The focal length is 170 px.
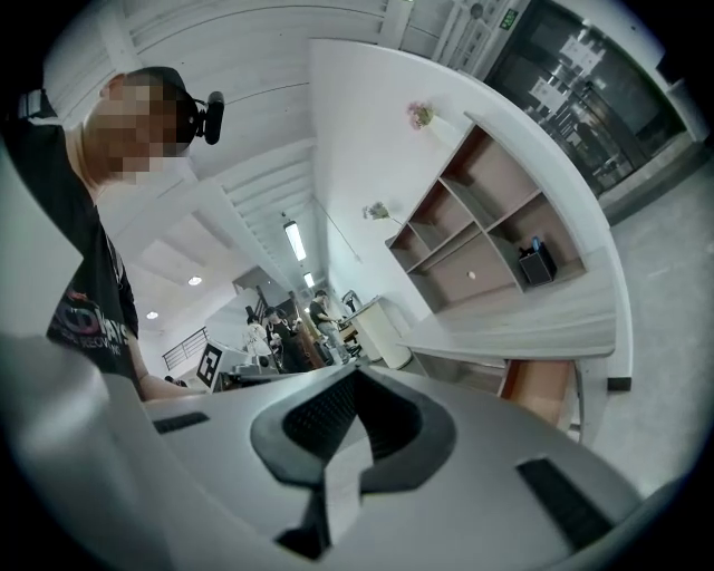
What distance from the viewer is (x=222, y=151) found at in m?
0.748

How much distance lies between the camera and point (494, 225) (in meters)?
0.321

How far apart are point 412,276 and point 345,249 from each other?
44.55 inches

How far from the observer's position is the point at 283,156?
43.37 inches

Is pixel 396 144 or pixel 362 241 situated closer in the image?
pixel 396 144

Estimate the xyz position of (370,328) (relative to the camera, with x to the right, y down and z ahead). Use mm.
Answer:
(103, 324, 1201)

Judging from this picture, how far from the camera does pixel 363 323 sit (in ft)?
4.011

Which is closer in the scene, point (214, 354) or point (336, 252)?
point (214, 354)

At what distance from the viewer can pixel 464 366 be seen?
645 mm

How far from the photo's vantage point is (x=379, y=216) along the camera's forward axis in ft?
2.453

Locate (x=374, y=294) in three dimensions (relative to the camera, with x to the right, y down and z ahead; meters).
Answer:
(0.181, 0.114, 1.725)

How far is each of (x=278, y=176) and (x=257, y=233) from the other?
0.717 metres

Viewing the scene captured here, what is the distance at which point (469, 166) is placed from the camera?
0.360 m

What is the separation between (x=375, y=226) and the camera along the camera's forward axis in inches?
39.99

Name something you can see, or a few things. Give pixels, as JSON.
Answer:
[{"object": "drawer", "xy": [538, 393]}]

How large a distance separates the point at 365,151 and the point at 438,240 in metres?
0.558

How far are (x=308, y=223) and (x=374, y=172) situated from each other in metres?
1.600

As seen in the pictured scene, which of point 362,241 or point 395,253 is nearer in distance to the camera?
point 395,253
